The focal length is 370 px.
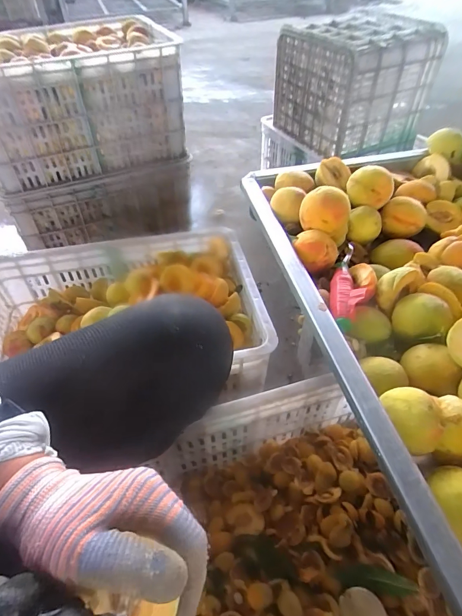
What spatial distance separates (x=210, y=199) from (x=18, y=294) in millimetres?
940

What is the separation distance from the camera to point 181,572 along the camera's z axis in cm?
18.1

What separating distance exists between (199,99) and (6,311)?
2.127m

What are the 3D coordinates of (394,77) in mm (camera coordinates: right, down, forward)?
(439, -617, 1033)

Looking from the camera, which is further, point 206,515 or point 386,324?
point 206,515

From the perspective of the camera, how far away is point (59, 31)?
3.338 ft

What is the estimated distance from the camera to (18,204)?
956mm

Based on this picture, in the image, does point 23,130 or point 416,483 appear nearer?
point 416,483

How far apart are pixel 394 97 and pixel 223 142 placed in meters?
1.005

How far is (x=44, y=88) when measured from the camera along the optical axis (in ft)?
2.718

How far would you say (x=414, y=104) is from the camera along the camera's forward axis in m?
1.115

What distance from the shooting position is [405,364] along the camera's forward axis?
387 millimetres

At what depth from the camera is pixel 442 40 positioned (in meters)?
1.004

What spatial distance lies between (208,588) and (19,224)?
0.964 m

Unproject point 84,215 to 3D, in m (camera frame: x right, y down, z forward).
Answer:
(-0.424, -0.264, 1.062)

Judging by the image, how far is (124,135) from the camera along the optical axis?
0.986 metres

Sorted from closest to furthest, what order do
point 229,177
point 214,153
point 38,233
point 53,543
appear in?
point 53,543 < point 38,233 < point 229,177 < point 214,153

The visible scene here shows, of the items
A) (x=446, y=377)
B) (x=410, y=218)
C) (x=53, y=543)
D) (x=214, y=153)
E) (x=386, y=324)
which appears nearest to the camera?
(x=53, y=543)

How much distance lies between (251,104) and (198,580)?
2493 mm

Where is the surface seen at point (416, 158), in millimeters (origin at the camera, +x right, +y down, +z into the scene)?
(318, -254, 654)

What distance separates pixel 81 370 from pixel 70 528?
16.1 cm

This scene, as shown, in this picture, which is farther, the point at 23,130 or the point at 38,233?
the point at 38,233

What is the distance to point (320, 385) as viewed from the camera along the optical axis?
0.542 meters
